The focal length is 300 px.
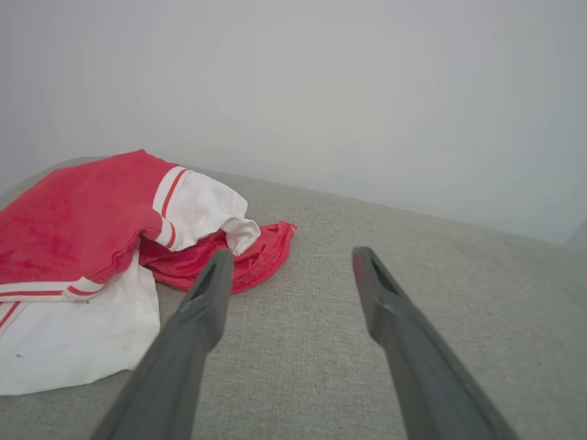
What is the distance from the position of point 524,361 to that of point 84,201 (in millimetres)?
397

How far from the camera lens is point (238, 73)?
1.642 feet

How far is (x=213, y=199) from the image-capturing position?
26.7cm

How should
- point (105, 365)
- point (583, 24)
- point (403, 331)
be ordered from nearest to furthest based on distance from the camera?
1. point (403, 331)
2. point (105, 365)
3. point (583, 24)

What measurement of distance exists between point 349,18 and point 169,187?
36.6cm

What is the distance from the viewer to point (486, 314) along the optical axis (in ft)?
0.95

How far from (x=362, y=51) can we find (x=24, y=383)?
1.758 feet

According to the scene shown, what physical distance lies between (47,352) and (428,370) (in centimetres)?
23.7

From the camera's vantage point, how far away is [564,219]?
0.62 m

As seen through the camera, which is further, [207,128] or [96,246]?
[207,128]

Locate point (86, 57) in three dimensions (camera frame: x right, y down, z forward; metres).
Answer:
(-0.358, -0.280, 0.499)

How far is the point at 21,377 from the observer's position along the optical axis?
18.0 centimetres

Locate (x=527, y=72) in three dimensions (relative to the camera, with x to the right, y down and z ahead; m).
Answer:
(0.384, -0.242, 0.470)

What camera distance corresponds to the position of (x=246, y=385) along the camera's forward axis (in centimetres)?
20.2

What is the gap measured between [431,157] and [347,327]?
1.411 feet

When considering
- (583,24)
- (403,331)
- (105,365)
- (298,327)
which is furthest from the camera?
(583,24)

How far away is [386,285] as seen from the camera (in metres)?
0.09

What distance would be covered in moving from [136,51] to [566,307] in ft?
2.31

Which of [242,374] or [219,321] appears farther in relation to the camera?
[242,374]

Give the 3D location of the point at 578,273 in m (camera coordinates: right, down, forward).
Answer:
(0.390, 0.074, 0.398)

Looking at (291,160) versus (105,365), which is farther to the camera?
(291,160)

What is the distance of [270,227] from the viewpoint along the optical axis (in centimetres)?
32.2

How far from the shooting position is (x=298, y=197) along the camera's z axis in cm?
41.9
